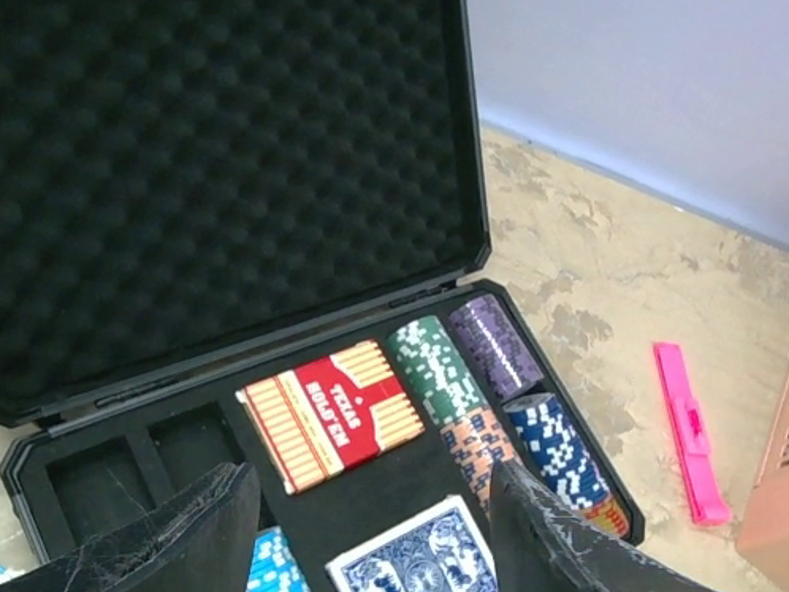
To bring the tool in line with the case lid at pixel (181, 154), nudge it left.
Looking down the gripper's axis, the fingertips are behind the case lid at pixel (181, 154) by 0.253 meters.
